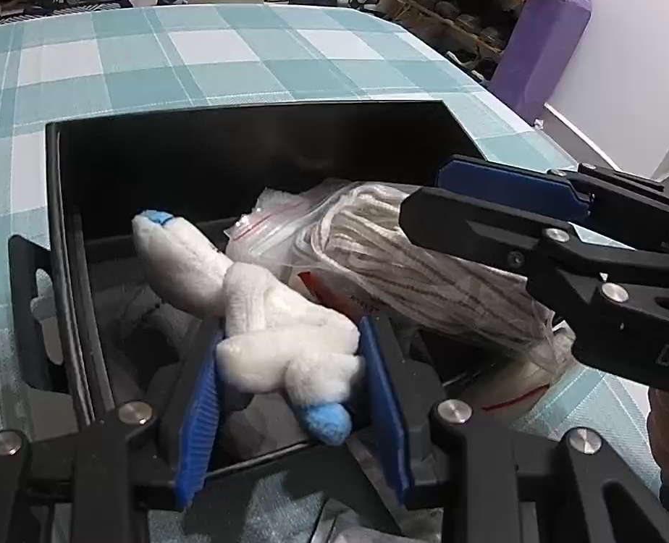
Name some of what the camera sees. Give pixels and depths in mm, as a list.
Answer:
- black bin (227,138): 177 mm
- white plush toy (256,312): 114 mm

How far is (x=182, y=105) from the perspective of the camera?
0.967 ft

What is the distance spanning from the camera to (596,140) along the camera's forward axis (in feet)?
4.36

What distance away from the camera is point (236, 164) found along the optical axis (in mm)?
188

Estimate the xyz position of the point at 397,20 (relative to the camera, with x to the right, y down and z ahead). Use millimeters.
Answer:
(295, -1069, 1690)

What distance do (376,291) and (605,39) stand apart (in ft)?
5.08

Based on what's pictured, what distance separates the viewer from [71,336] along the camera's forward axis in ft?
0.32

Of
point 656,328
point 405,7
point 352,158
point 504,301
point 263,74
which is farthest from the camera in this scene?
point 405,7

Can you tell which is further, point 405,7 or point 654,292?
point 405,7

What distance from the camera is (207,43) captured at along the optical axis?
370 mm

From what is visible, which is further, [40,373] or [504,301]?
[504,301]

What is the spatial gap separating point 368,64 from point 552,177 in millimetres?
326

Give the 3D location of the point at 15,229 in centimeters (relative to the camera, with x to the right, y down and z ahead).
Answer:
(-16.6, -1.7, 18.9)

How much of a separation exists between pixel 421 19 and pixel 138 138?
5.952ft

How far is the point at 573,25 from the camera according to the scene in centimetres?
112.3

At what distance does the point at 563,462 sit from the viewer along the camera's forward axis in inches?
2.69

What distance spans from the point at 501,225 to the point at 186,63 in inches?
12.61

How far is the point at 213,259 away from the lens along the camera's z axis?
13.0 centimetres
